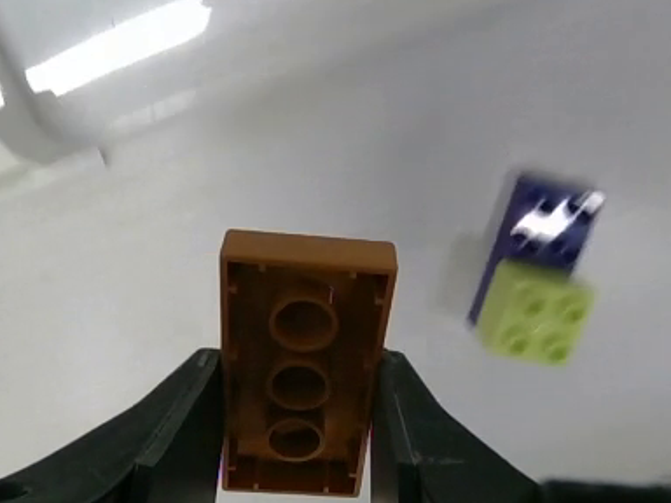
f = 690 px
Q1. Based on the image, is the lime green lego near (x=537, y=308) less than 0.02 metres across?
a: No
b: Yes
A1. a: No

Q2. Which horizontal direction should the lime green lego near (x=537, y=308) be moved so that it is in the centre of the image, not off to one side?
a: left
b: right
A2. a: left

Q3. The camera is staying still. Which way should the purple lego near (x=549, y=213) move so it's centred from side to side in the photo?
a: left
b: right
A3. a: left

Q4. Judging by the image, which way, down or up, should the purple lego near (x=549, y=213) go to reach the lime green lego near (x=537, y=308)?
a: down
b: up
A4. a: down

